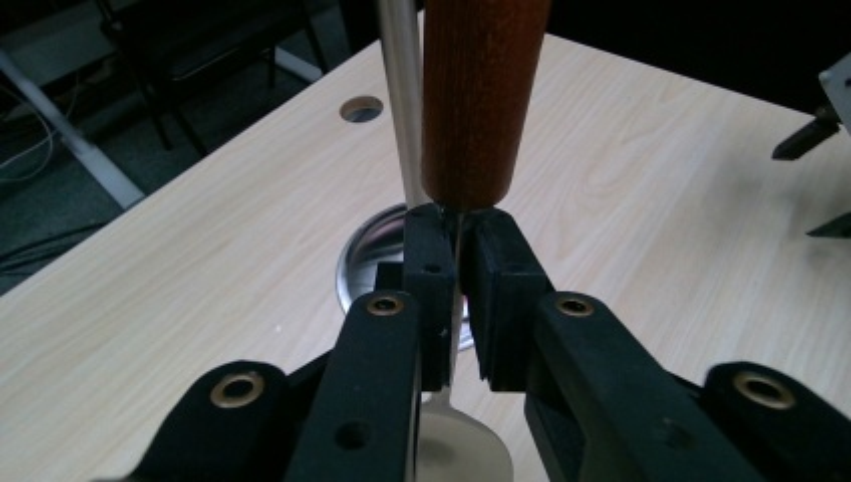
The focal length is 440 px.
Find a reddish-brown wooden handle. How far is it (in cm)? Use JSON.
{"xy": [482, 33], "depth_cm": 7.1}
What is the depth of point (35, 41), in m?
1.26
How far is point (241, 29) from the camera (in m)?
1.06
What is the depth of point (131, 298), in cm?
36.3
